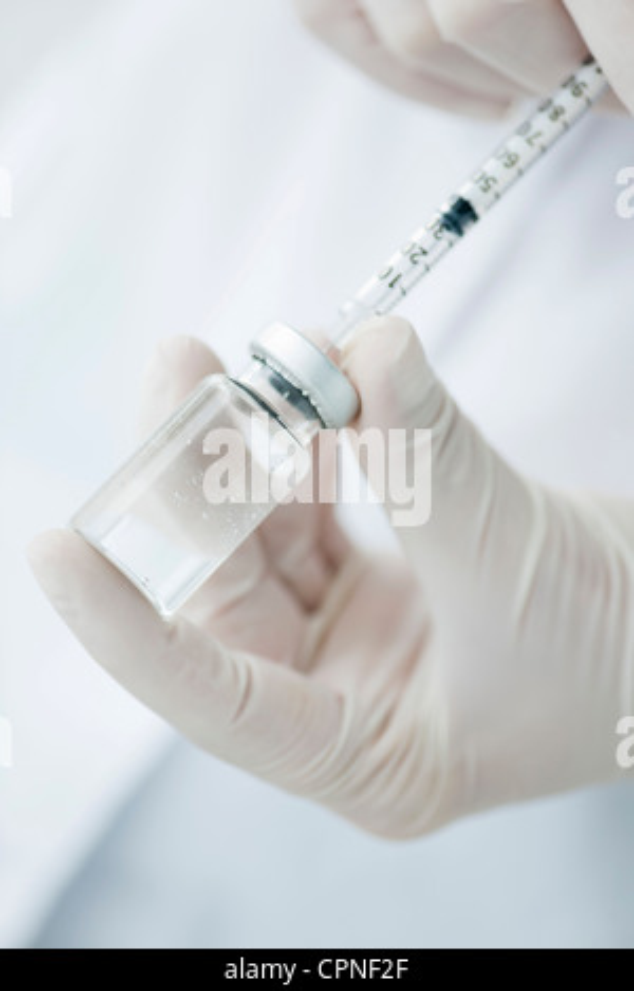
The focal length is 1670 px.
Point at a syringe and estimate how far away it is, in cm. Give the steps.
Position in the image: (280, 400)
Edges: (119, 569), (601, 70)
Span in the image = √((601 − 119)² + (569 − 70)²) = 694 px
Actual span ≈ 8.3 cm
Depth = focal length × actual span ÷ span in the image = 1670 × 8.3 ÷ 694 = 20.0 cm
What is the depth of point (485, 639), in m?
0.22
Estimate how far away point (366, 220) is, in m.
0.27
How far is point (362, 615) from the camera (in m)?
0.24
